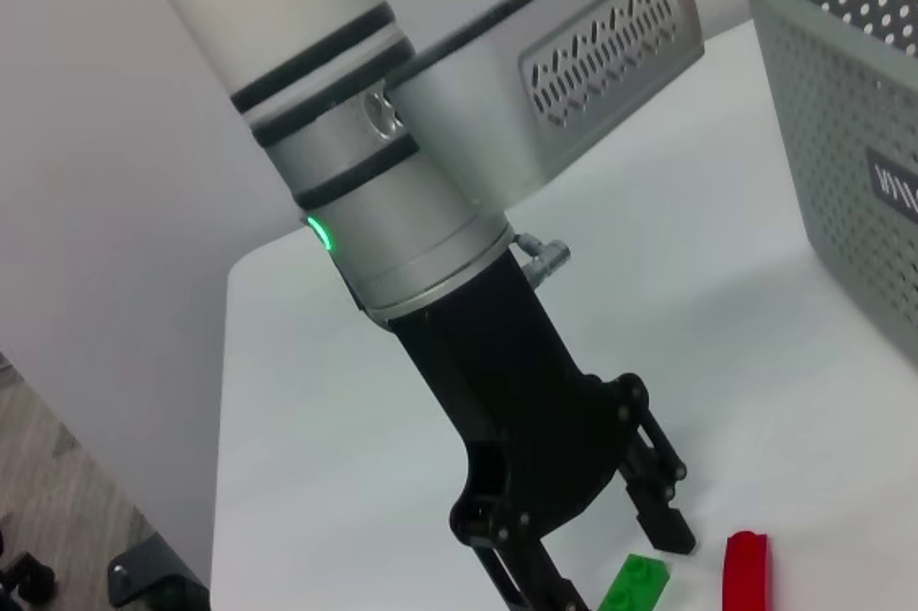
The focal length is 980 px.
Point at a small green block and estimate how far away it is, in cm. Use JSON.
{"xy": [633, 592], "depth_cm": 38.0}
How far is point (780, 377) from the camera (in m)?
0.454
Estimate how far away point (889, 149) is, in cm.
34.7
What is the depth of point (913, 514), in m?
0.371
